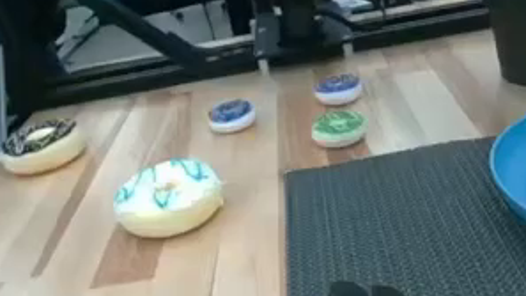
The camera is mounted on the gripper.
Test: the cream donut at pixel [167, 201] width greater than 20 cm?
No
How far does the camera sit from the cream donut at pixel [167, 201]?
Looks like 423 mm.
